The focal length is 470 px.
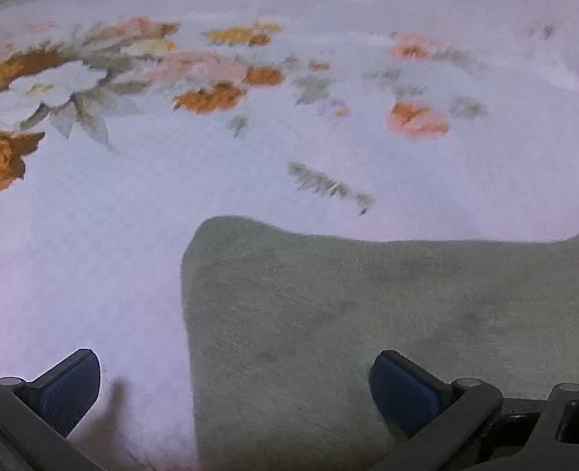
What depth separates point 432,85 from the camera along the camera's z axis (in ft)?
1.460

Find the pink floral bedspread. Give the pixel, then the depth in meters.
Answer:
[112, 199], 0.267 meters

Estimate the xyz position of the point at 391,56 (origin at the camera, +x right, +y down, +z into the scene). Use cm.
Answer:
(11.9, -20.1, 50.1)

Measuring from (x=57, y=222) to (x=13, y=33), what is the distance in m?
0.525

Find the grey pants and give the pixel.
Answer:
(456, 313)

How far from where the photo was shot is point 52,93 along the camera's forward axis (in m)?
0.384

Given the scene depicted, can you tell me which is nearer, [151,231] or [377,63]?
[151,231]

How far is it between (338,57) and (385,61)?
2.06 inches

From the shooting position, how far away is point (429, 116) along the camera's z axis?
0.390 m

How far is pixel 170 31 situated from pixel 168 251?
411mm

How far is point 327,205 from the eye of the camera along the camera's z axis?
281 millimetres

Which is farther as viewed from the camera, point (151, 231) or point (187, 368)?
point (151, 231)

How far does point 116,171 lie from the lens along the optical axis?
11.38 inches

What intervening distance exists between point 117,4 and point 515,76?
61.7 centimetres

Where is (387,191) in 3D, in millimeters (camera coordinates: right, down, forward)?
(63, -28, 298)

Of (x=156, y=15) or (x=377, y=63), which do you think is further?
(x=156, y=15)

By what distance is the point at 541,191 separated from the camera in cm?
31.9

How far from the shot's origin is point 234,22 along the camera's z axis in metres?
0.583

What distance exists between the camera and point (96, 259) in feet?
0.747
